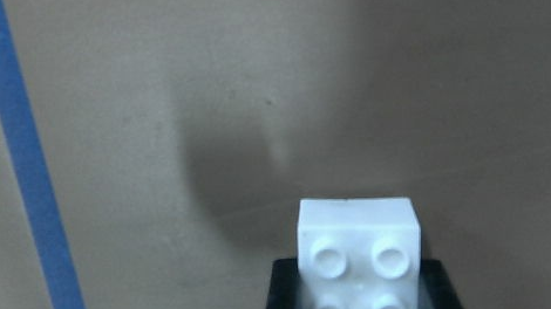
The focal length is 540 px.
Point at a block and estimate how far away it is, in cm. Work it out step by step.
Pixel: (358, 245)
Edge pixels: (299, 266), (419, 266)
Apparent span = 419 - 299 = 120 px
True span: about 3.1 cm
Depth = focal length * true span / apparent span = 540 * 3.1 / 120 = 13.9 cm
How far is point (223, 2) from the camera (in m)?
0.156
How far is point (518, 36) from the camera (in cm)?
15.6
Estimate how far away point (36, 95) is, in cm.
16.2
